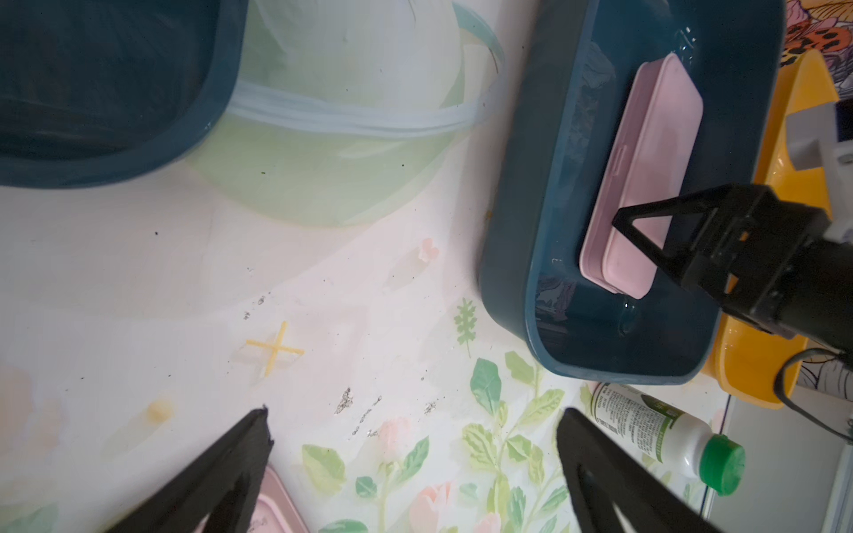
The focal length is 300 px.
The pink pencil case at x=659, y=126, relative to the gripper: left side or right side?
The pink pencil case at x=659, y=126? right.
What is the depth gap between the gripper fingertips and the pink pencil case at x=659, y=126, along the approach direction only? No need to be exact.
9 in in the pointing direction.
